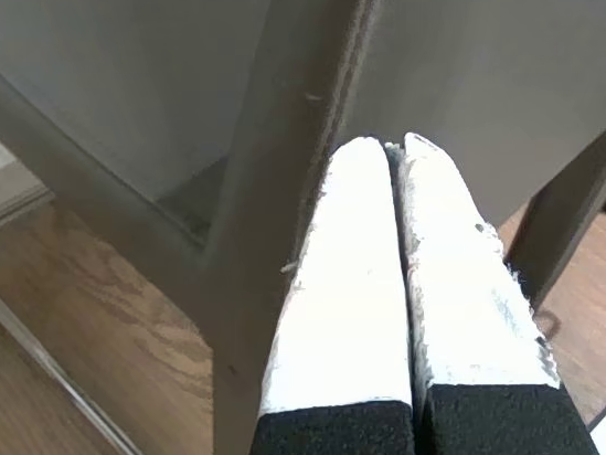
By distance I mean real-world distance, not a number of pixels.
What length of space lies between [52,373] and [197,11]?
1.971 ft

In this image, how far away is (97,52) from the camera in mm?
277

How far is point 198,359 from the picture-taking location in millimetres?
845

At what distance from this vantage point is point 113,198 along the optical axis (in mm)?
239

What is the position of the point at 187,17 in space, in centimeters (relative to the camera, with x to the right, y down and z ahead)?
(-4.8, -8.9, 30.0)

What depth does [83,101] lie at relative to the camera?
259 mm

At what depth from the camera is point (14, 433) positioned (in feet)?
2.475

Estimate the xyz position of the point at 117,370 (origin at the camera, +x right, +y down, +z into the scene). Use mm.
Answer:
(-207, 161, 816)

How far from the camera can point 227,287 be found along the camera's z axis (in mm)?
215

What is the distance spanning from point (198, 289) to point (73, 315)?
67.0 cm

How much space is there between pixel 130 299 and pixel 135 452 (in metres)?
0.192

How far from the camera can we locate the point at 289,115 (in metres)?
0.145

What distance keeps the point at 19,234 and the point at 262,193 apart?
2.712ft

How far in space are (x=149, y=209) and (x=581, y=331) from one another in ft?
2.814

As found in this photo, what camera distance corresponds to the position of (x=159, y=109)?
0.259 m

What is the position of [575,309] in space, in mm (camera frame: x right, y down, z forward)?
(381, 115, 984)

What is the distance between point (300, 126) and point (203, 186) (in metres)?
0.098

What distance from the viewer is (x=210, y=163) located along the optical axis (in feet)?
0.801
